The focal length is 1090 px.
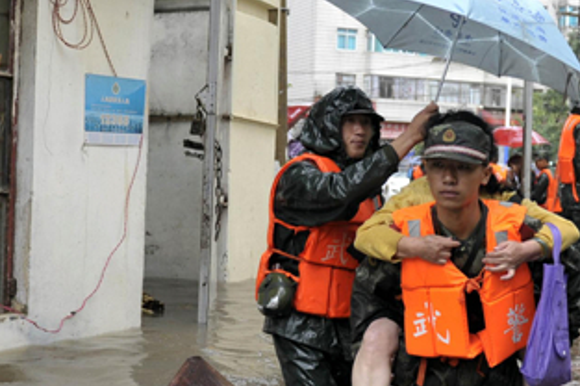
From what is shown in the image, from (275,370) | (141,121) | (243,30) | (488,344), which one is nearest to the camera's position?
(488,344)

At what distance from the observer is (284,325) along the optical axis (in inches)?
217

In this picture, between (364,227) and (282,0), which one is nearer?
(364,227)

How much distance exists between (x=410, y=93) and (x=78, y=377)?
4841 cm

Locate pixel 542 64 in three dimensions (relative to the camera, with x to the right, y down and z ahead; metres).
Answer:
(1.38, -0.70, 5.92)

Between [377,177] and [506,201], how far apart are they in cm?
66

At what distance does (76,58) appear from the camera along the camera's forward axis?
8087 millimetres

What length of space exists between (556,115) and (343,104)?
53.1m

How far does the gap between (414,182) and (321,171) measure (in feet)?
1.48

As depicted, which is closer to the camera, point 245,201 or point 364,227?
point 364,227

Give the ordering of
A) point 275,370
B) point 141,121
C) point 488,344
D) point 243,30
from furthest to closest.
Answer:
point 243,30 > point 141,121 > point 275,370 > point 488,344

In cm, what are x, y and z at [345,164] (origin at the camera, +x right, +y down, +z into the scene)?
(28, -14, 546)

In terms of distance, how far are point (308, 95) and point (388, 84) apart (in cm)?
400

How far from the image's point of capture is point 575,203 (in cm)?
970

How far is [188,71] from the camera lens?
12.7 meters

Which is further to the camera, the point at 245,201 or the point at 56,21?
the point at 245,201

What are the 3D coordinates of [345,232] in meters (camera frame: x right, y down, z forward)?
(0.28, 0.20, 5.45)

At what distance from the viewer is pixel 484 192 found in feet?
17.1

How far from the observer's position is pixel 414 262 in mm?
4925

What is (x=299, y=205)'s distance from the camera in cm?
527

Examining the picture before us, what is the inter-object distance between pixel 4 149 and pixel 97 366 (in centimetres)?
171

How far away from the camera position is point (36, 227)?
7724 mm

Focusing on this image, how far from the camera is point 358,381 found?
5.11 m
